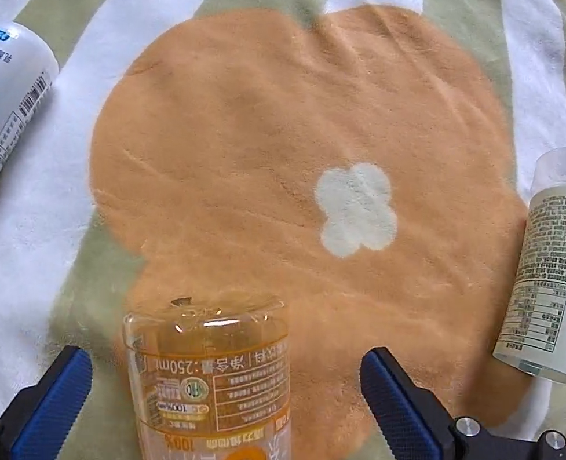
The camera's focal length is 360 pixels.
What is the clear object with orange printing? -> It is a transparent bottle with an orange printed label.
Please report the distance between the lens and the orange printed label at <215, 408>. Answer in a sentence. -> The orange printed label at <215, 408> is at a depth of 100 millimetres.
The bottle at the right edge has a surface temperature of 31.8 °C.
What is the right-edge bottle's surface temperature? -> 31.8 °C
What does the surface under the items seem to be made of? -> Soft, plush fabric
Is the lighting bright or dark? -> Bright and fairly even
